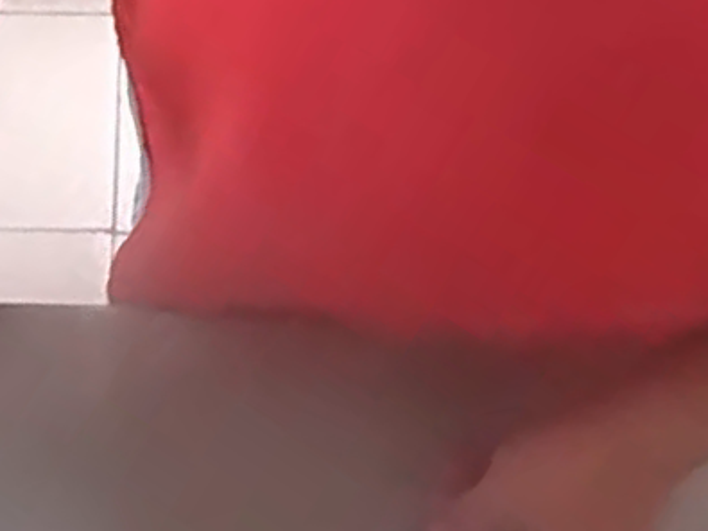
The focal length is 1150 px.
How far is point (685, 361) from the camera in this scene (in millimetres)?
454

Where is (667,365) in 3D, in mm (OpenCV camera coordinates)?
(117, 37, 457)

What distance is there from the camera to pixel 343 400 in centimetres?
58.3

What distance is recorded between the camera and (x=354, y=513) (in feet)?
1.875

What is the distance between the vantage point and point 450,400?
0.572m

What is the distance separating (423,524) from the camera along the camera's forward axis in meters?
0.565

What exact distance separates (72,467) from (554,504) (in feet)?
0.782

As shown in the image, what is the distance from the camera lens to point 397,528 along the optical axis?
1.862 ft

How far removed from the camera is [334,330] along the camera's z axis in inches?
23.08

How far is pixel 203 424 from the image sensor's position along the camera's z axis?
58.6cm

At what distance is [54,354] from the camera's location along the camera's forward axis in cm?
57.9

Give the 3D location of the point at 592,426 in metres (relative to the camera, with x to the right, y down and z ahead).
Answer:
(0.094, 0.063, 0.482)

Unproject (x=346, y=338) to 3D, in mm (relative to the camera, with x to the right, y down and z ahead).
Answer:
(-5, 36, 586)
